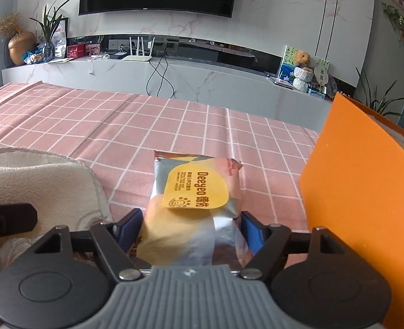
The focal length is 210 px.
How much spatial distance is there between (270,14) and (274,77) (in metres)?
0.487

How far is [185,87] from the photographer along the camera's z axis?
127.4 cm

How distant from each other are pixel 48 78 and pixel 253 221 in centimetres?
186.8

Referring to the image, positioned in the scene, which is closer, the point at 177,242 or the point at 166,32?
the point at 177,242

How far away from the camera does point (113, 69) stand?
3.996 feet

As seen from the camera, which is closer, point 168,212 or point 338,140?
point 168,212

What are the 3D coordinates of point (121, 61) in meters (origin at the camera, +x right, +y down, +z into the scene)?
(-0.528, -0.691, 1.186)

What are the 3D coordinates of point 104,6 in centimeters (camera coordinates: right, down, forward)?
(-70.6, -117.6, 107.4)

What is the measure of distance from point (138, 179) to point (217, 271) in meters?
0.146

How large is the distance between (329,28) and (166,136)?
5.351ft

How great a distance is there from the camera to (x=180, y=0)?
105.5 centimetres

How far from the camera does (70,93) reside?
357mm

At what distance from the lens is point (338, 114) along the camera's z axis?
0.521ft

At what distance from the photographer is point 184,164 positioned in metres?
0.172

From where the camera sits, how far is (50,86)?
15.58 inches

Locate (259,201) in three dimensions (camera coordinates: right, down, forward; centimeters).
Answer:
(5.6, 3.6, 19.2)

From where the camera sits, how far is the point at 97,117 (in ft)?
0.918

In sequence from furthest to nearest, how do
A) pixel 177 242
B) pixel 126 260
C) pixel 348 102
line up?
pixel 348 102, pixel 177 242, pixel 126 260

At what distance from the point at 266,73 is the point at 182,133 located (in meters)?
1.377

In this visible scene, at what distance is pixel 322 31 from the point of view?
111.1 centimetres

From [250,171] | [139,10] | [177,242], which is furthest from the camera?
[139,10]

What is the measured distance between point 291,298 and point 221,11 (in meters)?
1.470
